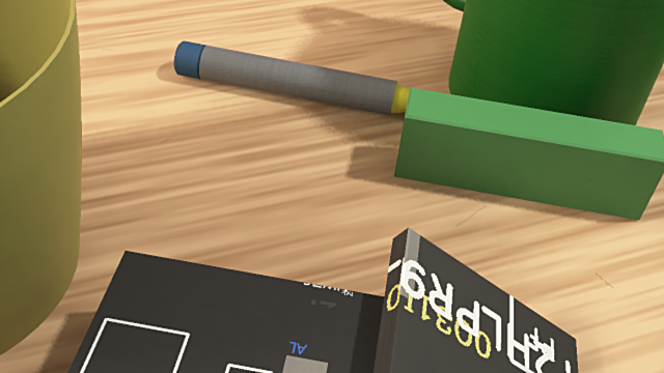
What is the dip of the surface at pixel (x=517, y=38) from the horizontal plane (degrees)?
~90 deg
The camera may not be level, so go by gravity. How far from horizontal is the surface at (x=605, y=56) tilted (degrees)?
~90 deg
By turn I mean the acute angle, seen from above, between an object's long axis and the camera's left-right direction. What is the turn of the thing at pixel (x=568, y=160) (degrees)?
~10 deg
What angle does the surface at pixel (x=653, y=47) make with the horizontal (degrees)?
~90 deg
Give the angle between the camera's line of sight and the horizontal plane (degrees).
~45 deg
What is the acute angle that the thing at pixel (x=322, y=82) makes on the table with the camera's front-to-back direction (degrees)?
~82 deg
